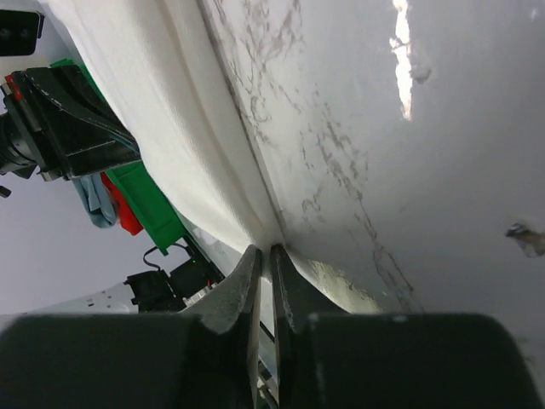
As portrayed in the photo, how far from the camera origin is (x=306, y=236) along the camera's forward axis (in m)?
0.119

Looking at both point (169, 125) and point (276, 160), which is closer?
point (276, 160)

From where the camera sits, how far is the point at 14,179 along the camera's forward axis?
2.245ft

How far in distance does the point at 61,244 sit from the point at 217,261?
523mm

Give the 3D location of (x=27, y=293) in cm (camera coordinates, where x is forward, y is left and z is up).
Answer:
(77.8, 57.5, -20.8)

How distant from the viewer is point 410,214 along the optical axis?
0.065m

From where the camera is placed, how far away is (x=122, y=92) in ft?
0.583

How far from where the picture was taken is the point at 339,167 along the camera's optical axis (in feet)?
0.252

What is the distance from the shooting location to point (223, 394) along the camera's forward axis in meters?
0.060

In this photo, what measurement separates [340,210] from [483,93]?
0.164ft

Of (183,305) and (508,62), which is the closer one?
(508,62)

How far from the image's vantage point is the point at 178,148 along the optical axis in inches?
5.41

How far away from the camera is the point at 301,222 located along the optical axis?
116mm

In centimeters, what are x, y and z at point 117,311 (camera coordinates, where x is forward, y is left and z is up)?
(53.4, 24.7, -17.1)

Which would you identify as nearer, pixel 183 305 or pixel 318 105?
pixel 318 105

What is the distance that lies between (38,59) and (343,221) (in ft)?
1.264

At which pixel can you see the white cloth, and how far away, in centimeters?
[169,110], 11.2 centimeters

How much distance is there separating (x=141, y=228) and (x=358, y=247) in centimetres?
58.6
